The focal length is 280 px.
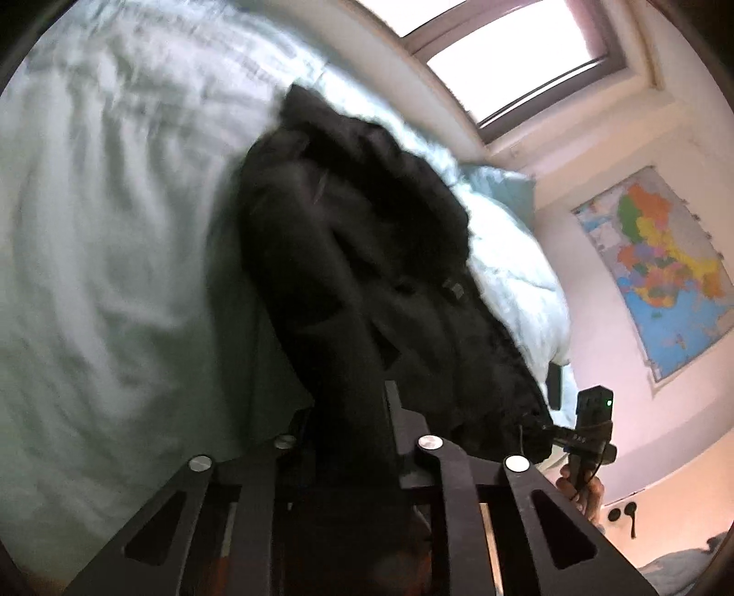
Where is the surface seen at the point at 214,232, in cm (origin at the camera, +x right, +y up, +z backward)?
(-8.7, 4.6, -14.4)

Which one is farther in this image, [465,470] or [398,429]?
[398,429]

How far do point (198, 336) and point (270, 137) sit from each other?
16.9cm

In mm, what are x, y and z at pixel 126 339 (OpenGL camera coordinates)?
(-103, -12, -90)

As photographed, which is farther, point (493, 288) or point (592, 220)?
point (592, 220)

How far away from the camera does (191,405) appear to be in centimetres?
11.1

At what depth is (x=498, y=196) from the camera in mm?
1057

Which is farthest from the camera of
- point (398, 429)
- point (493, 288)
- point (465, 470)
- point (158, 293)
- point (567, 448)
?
point (493, 288)

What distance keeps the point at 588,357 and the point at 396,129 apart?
103.4 cm

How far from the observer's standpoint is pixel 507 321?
2.134ft

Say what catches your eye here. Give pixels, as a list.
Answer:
- skylight window (523,60)
- coloured wall map (656,271)

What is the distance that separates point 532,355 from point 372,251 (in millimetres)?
645

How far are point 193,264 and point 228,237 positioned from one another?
0.03m

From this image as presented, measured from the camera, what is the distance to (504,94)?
2.993 ft

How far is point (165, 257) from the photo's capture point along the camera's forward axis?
0.382ft

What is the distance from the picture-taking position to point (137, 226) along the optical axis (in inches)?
4.18

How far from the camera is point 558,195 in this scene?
1.05 meters

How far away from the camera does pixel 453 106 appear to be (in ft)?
2.91
